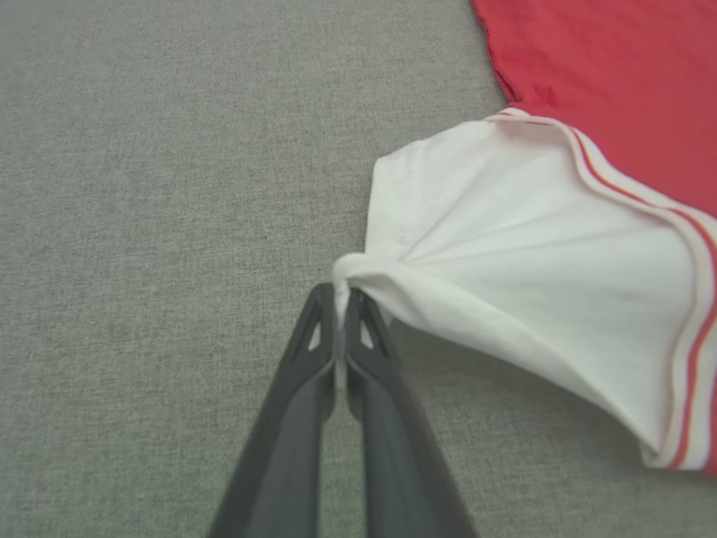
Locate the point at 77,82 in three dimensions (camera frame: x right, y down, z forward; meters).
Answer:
(-0.155, -0.104, 0.214)

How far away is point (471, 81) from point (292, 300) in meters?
0.146

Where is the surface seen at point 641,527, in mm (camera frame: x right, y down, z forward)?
(84, 77, 126)

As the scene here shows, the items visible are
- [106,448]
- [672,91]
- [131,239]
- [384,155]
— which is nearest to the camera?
[106,448]

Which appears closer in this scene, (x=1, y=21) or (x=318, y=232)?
(x=318, y=232)

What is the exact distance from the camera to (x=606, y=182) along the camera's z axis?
16.3cm

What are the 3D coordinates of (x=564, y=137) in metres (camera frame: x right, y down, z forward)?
(0.084, -0.054, 0.176)

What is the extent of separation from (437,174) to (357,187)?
0.106 feet

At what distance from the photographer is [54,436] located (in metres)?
0.124

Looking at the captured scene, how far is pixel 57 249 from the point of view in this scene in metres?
0.157

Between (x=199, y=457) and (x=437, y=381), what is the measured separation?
80 millimetres

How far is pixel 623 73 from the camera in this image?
213mm

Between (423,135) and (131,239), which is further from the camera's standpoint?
(423,135)

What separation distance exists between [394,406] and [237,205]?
124 millimetres

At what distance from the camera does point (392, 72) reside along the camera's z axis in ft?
0.705

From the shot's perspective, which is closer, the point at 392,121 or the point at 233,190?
the point at 233,190

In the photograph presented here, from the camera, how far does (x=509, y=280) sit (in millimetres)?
138

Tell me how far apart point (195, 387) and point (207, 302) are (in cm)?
3.0

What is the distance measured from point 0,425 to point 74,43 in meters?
0.230

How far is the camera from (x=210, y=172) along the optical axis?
17.8 cm

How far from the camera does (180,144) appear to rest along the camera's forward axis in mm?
186

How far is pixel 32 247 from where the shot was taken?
157 mm

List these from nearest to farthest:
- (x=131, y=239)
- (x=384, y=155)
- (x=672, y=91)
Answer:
(x=131, y=239) < (x=384, y=155) < (x=672, y=91)
